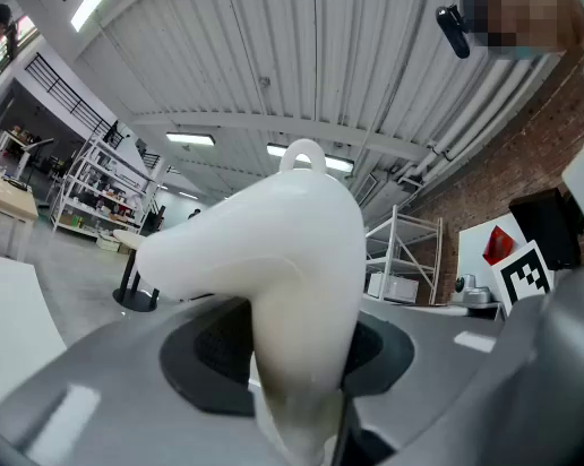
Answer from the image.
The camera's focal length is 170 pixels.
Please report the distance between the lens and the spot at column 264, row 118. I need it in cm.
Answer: 195.4
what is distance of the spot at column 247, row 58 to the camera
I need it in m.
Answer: 1.160
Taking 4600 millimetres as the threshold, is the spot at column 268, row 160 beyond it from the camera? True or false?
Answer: false
